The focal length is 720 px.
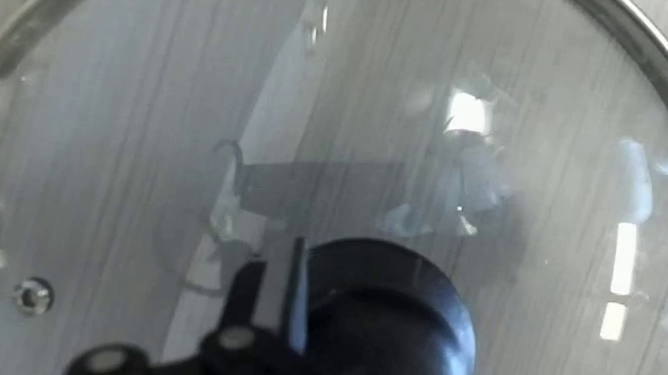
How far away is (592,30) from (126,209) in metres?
0.15

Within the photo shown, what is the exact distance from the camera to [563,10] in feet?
0.69

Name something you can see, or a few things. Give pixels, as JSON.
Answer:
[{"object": "knob", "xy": [413, 321]}]

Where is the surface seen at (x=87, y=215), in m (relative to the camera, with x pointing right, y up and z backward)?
(-0.070, -0.008, -0.209)

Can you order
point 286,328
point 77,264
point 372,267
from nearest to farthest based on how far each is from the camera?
point 286,328 < point 372,267 < point 77,264

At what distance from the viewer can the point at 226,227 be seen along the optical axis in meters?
0.21

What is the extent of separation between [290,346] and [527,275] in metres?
0.12

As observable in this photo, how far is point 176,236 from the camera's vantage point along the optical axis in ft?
0.69

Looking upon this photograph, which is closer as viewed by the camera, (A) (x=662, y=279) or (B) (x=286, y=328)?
(B) (x=286, y=328)

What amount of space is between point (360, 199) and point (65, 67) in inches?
3.57

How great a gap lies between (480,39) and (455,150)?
33 millimetres

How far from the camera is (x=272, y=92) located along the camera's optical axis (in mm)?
209

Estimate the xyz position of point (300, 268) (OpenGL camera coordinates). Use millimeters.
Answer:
(-7, -16, -140)

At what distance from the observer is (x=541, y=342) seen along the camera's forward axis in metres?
0.22

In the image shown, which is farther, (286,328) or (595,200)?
(595,200)

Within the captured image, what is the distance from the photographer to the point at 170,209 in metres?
0.21

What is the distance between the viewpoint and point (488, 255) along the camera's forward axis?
0.22m

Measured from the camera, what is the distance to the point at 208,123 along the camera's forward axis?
0.684ft
